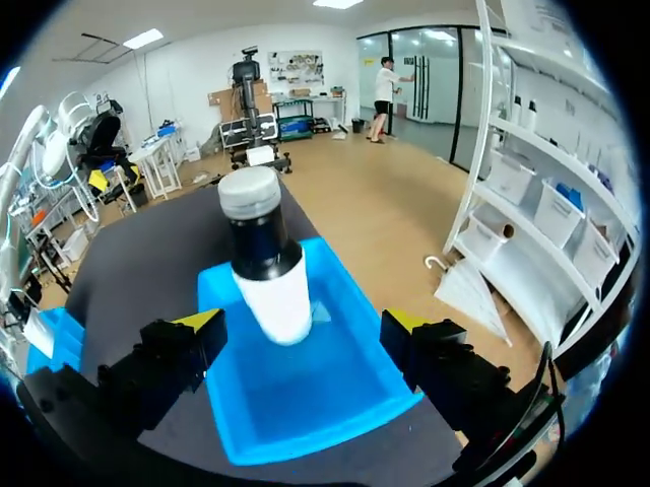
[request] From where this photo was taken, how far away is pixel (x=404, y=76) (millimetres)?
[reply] 2782
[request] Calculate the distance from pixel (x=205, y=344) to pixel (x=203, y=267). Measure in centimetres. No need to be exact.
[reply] 31
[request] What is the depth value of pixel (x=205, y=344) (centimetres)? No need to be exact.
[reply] 8
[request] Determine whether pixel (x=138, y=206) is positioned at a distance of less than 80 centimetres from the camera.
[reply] No
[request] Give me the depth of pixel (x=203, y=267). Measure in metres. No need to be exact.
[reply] 0.35
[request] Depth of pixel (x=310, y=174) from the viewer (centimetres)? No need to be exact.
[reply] 240
